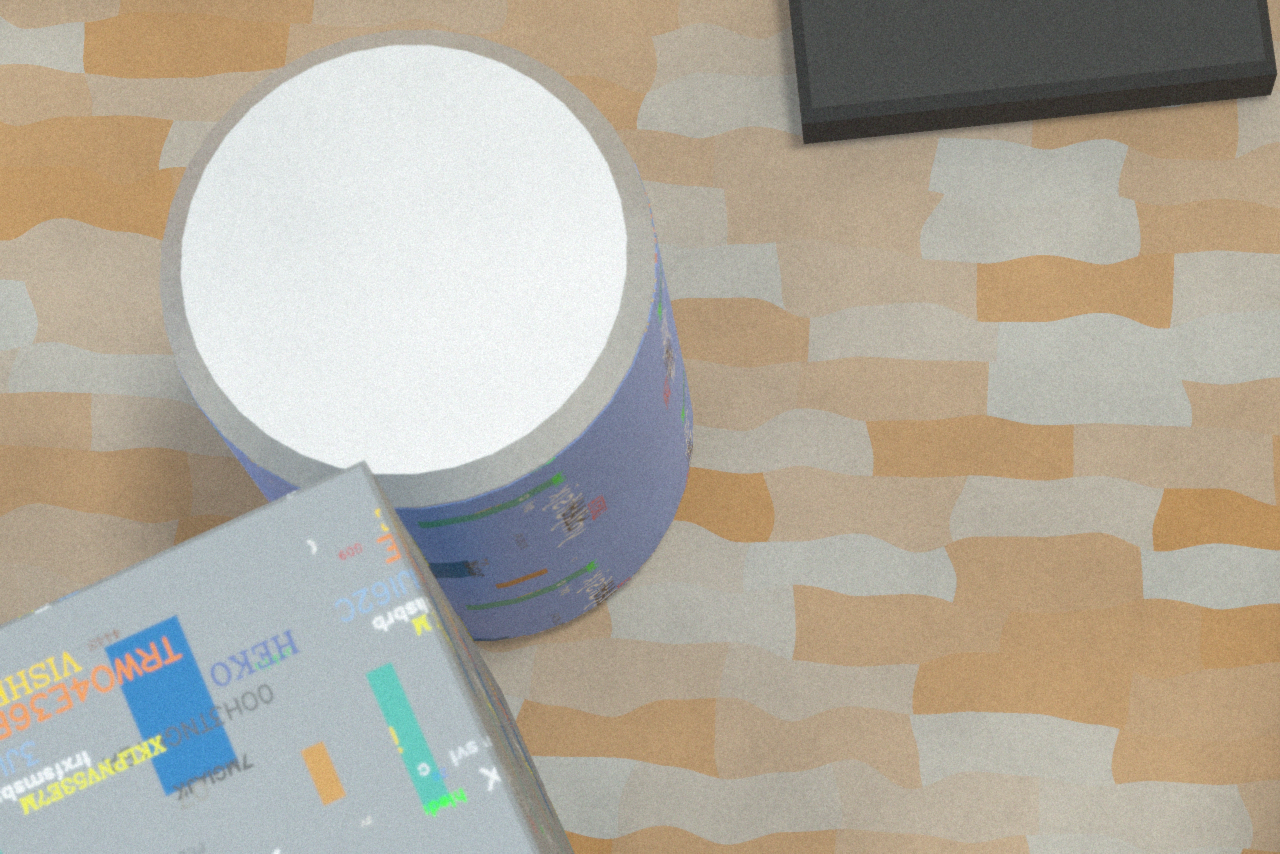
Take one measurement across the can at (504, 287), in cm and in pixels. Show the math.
Real size ≈ 7.3 cm
Opposite edges: (249, 475), (643, 186)
Size in the image = √((643 − 249)² + (475 − 186)²) = 489 px
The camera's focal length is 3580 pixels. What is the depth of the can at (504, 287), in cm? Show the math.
Depth = focal length × real size ÷ size in the image = 3580 × 7.3 ÷ 489 = 53.4 cm
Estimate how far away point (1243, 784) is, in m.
0.608
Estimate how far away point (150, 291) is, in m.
0.643
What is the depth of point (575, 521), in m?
0.560
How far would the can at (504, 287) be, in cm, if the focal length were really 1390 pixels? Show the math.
Depth = focal length × real size ÷ size in the image = 1390 × 7.3 ÷ 489 = 20.8 cm
